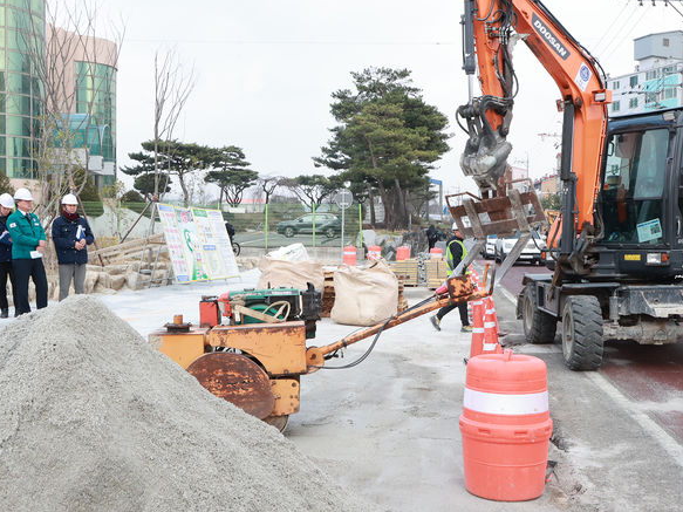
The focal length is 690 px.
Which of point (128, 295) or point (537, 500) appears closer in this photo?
point (537, 500)

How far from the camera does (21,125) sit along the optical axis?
39486 mm

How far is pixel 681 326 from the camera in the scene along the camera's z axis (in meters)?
8.45

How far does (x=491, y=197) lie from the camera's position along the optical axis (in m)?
7.36

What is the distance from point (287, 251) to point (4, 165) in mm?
28344

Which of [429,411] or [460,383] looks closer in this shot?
[429,411]

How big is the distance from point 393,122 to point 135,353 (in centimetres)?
3944

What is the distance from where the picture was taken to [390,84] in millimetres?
46364

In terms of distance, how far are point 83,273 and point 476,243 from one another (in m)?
7.28

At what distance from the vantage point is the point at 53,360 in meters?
3.37

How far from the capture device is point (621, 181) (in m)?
9.01

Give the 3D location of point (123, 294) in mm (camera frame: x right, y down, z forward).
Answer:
(-4885, 867, 15549)

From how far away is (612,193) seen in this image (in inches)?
357

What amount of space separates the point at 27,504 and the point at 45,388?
55 cm

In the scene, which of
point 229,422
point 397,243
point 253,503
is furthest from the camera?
point 397,243

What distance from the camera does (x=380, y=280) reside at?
12.4 m

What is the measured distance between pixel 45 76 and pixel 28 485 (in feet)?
56.3

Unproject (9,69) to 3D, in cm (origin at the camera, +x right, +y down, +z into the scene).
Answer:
(-1856, -1043, 3880)

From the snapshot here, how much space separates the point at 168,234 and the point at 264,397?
36.2 ft

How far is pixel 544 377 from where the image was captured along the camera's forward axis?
4.44m

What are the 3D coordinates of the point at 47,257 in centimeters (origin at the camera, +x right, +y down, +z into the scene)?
(-687, 3, 1619)

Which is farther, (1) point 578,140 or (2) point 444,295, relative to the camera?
(1) point 578,140

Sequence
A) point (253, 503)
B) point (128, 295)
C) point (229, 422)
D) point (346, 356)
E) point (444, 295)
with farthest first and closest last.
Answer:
point (128, 295) > point (346, 356) > point (444, 295) > point (229, 422) > point (253, 503)
